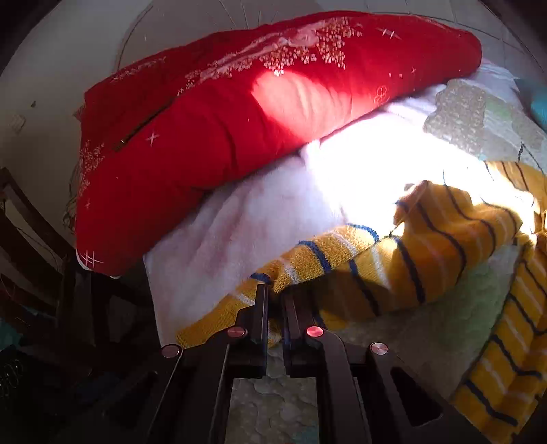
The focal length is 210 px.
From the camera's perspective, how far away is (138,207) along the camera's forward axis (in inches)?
8.37

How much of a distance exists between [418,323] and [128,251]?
1.082 ft

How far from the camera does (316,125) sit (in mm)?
236

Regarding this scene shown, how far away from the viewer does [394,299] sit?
0.118 meters

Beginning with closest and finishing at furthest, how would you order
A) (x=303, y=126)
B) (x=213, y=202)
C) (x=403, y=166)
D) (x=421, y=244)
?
(x=421, y=244), (x=403, y=166), (x=303, y=126), (x=213, y=202)

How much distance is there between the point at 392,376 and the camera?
0.048 metres

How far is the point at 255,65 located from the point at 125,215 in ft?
0.807

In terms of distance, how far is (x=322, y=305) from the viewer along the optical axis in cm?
14.0

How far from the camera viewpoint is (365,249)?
0.443ft

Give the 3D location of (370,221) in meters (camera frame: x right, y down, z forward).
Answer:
(0.076, -0.011, 0.147)

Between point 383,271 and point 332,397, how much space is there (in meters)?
0.101

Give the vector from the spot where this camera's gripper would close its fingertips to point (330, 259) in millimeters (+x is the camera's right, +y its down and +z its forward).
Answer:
(38, -21, 3)

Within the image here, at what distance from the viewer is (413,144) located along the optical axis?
0.203 m

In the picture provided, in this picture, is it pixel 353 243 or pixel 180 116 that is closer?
pixel 353 243

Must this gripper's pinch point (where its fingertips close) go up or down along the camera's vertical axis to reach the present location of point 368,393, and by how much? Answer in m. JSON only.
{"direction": "down", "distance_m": 0.020}

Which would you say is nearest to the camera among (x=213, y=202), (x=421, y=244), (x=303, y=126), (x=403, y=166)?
(x=421, y=244)

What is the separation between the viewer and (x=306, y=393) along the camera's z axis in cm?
11.5

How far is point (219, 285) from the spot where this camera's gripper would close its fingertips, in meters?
0.085

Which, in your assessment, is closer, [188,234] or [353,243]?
[353,243]

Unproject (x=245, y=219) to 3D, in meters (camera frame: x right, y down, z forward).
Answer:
(-0.028, -0.018, 0.248)

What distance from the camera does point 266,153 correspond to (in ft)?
0.798

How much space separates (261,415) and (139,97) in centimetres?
60.1

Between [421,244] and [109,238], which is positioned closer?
[421,244]

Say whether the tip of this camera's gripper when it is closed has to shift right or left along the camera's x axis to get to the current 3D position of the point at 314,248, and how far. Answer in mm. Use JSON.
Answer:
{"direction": "right", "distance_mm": 28}

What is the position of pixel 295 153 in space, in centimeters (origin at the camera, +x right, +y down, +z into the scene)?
(3.5, -11.5, 27.6)

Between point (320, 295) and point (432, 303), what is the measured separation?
9.2 cm

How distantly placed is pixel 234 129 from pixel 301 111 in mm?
83
